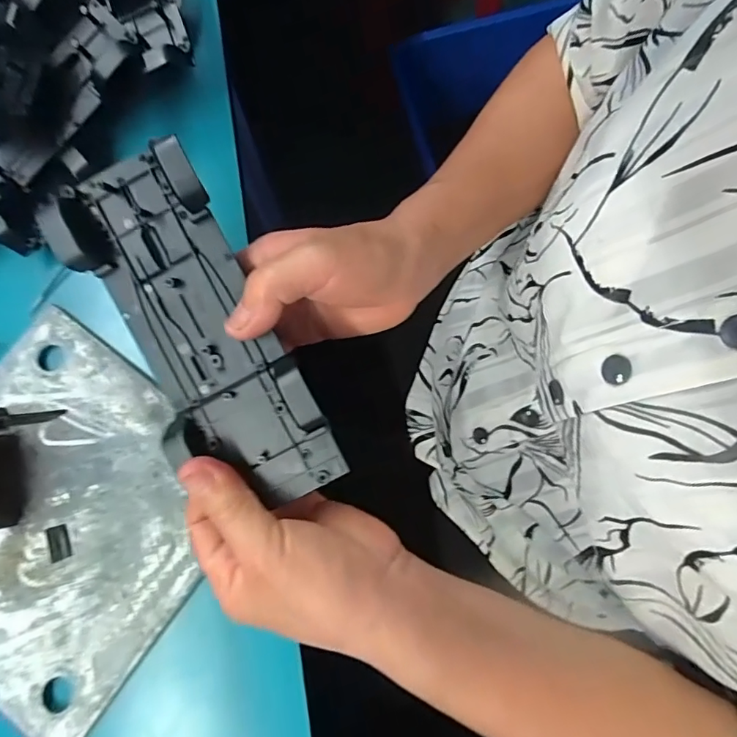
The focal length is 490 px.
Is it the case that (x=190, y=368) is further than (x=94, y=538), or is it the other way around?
(x=94, y=538)

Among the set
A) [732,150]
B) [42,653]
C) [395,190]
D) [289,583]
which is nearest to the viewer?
[732,150]

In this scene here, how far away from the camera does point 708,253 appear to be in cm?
19.0

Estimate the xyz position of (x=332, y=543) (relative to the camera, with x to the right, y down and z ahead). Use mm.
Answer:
(-18, 84, 242)

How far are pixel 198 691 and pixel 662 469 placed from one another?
0.277m

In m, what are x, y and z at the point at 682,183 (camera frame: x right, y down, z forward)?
(0.121, -0.072, 0.188)

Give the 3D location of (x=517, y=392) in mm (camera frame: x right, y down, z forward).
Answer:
(109, 16, 366)

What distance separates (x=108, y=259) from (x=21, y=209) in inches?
5.43

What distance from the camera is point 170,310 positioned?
0.249 metres

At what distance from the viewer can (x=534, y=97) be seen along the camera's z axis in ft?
1.008

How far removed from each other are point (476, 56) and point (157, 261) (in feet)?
3.636

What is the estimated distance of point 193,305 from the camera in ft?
0.818

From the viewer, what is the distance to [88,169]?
31.0 centimetres

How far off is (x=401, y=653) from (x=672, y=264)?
0.673ft

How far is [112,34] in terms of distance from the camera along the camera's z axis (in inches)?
12.26

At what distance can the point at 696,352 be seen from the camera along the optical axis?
18.8cm

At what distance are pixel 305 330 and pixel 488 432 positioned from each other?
16.7 centimetres

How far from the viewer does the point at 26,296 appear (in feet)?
1.063

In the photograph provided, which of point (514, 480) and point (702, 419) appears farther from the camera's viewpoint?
point (514, 480)

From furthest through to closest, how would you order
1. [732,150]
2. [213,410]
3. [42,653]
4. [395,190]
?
[395,190], [42,653], [213,410], [732,150]

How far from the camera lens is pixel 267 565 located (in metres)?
0.224

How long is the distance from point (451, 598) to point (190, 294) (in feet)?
0.667

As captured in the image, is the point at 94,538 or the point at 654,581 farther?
the point at 94,538
